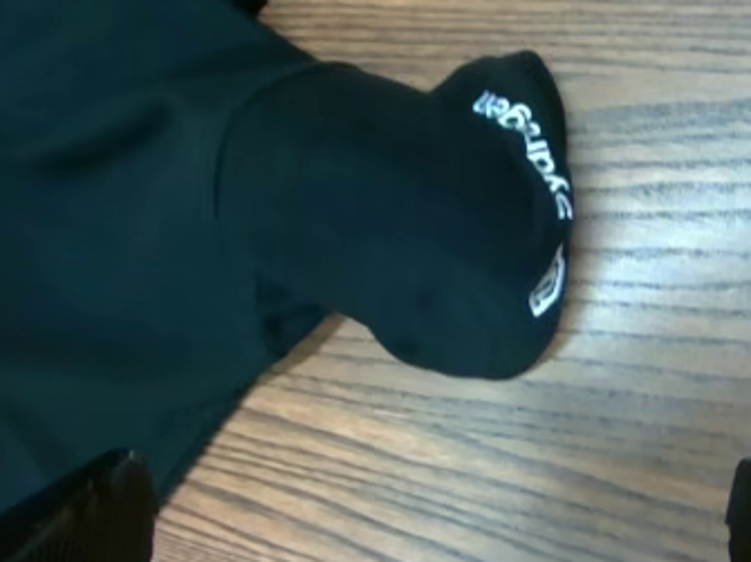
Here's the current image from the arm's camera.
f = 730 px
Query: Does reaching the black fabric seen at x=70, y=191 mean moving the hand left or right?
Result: Should be left.
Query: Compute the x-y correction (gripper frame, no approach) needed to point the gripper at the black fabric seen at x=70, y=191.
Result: It's 5.5 in to the left and 1.2 in down.
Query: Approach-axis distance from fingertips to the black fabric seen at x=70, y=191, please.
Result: Around 7.1 in to go.
